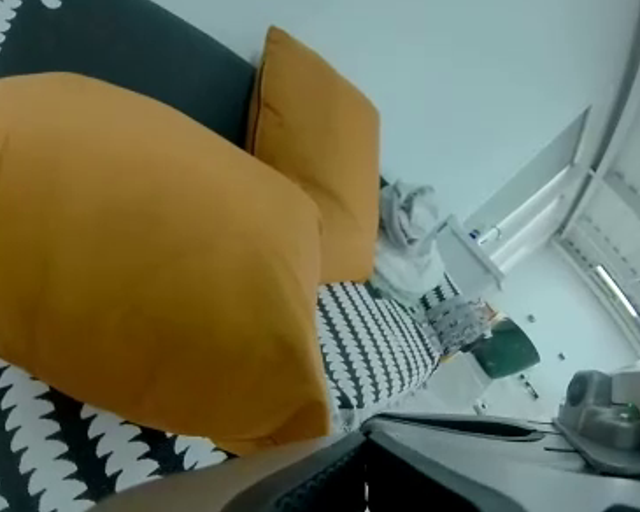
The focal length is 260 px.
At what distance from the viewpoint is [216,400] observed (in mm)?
145

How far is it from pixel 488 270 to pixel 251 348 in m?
1.588

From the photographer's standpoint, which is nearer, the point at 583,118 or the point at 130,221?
the point at 130,221

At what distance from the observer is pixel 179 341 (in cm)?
14.2

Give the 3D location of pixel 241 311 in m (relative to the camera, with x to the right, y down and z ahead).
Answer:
(-0.050, 0.034, 0.164)

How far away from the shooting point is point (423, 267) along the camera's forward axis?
87.3 cm

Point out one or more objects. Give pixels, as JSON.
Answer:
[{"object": "large orange cushion", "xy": [90, 253]}]

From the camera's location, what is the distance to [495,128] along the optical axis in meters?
1.078

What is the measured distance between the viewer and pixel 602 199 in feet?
8.368

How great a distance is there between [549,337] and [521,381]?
1.147 meters

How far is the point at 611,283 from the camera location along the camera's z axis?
10.060ft

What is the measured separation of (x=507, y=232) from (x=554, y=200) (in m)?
0.963

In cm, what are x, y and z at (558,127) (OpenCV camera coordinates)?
(154.0, -94.9, 129.5)

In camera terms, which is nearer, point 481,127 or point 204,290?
point 204,290

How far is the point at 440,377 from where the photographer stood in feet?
5.772

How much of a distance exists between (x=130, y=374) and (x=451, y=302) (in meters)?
1.007

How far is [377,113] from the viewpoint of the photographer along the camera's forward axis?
0.713 metres

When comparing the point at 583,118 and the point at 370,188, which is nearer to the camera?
the point at 370,188
